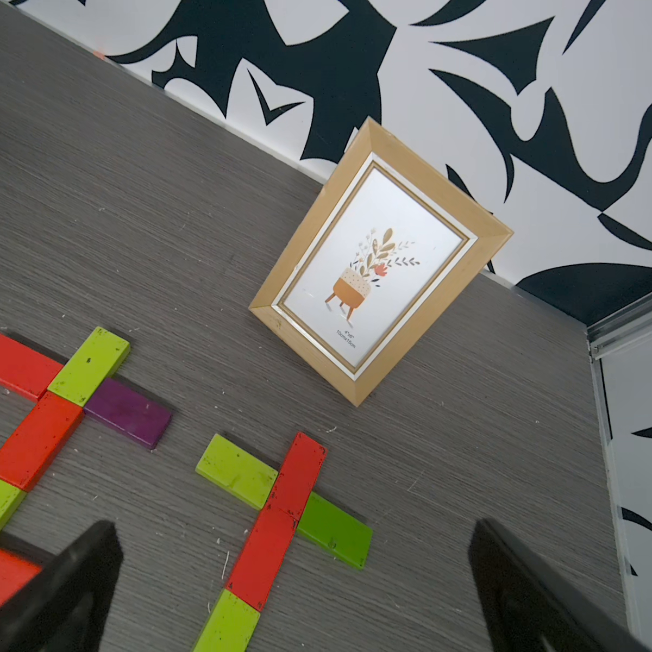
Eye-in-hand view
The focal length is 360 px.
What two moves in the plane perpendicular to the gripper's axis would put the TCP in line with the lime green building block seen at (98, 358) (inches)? 6.5 inches to the left / 2.5 inches down.
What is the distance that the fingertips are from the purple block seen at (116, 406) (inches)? roughly 9.3 inches
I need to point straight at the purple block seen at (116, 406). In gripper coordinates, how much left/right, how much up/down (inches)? 5.7 inches to the left / 3.5 inches down.
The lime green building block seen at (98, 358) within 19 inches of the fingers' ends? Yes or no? Yes.
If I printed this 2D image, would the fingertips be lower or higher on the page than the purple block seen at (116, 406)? Lower.
